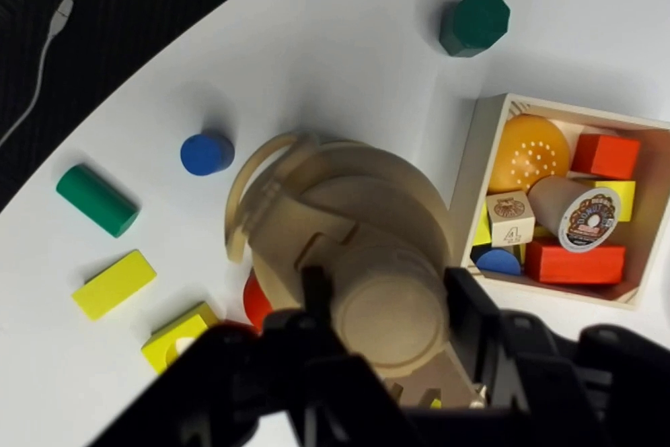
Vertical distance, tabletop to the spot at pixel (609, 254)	4.6 cm.
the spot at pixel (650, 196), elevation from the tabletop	4.0 cm.
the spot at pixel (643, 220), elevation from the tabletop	4.1 cm.
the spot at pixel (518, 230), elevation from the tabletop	4.0 cm.
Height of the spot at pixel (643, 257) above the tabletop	5.2 cm.
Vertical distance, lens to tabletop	40.6 cm.
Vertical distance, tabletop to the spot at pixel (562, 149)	1.6 cm.
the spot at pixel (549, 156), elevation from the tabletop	2.0 cm.
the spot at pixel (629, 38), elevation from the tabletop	0.0 cm.
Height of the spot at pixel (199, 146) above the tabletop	6.2 cm.
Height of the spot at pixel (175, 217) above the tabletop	0.0 cm.
